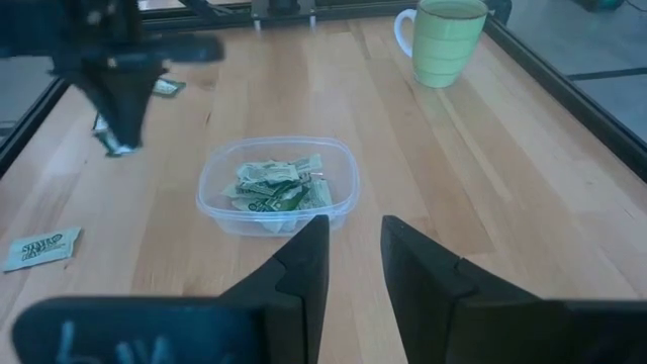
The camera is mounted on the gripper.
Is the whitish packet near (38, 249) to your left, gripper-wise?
Yes
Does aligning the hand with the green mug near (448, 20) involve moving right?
Yes
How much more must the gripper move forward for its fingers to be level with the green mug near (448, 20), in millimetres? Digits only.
347
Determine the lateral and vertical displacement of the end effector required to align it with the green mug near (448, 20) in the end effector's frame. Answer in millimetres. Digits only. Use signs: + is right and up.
[142, 100]
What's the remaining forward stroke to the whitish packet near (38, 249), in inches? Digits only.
6.6
